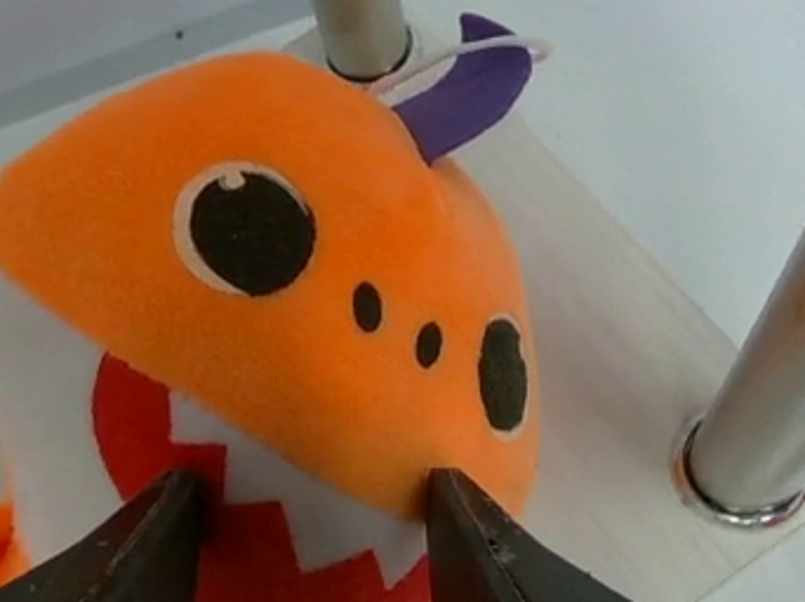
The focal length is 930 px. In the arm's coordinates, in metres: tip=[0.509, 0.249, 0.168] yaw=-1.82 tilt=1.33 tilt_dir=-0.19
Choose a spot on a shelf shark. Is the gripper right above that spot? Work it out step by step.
Shelf shark: at (288, 309)
Spot straight below the gripper: (311, 487)
Error right in the image ≈ 0.001 m
Error up in the image ≈ 0.020 m
Image right, in the arm's axes = (cos(yaw), sin(yaw)) = (cos(-1.82), sin(-1.82)) = (-0.247, -0.969)
Image up, in the arm's axes = (-sin(yaw), cos(yaw)) = (0.969, -0.247)
Move = error right × image right + error up × image up = 0.001 × (-0.247, -0.969) + 0.020 × (0.969, -0.247) = (0.019, -0.006) m
New position = tip + move = (0.509, 0.249) + (0.019, -0.006) = (0.528, 0.243) m
Length of the move = √(0.019² + (-0.006)²) = 0.01992 m
Lined up (within 0.02 m)? 0.01992 < 0.02, so yes
